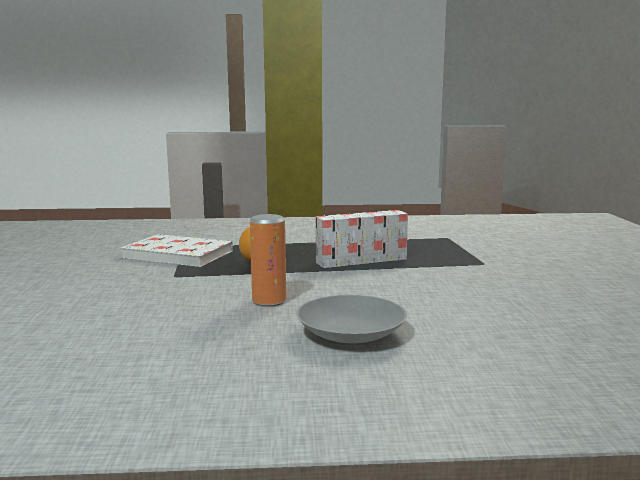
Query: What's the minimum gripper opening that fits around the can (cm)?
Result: Roughly 5.1 centimeters.
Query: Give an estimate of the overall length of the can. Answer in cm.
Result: Roughly 13.9 centimeters.
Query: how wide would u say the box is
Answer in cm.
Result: Roughly 9.5 centimeters.
